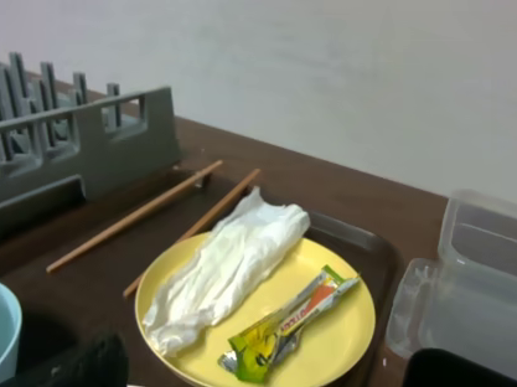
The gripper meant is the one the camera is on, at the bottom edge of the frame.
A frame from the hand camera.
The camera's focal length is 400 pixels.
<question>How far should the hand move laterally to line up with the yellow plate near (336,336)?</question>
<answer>My estimate is 0.5 inches to the right.</answer>
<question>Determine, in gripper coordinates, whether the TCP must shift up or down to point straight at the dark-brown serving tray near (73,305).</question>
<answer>You'd move down.</answer>
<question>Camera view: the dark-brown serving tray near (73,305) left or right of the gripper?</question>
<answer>The answer is left.</answer>
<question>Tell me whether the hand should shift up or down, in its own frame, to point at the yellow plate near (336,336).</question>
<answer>Go down.</answer>
